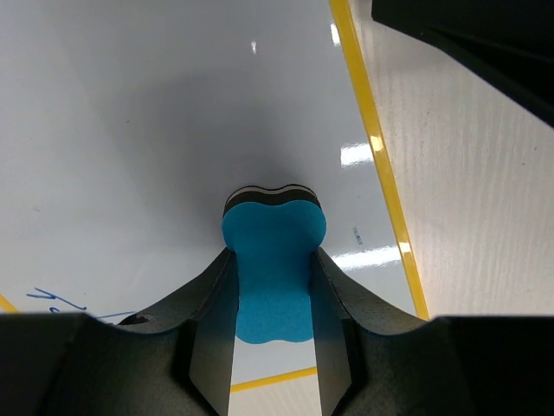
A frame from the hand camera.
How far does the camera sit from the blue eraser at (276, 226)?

roughly 12.9 cm

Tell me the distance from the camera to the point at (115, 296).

roughly 18.1 cm

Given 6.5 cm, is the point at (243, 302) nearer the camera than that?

no

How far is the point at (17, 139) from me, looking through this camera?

roughly 13.8 cm

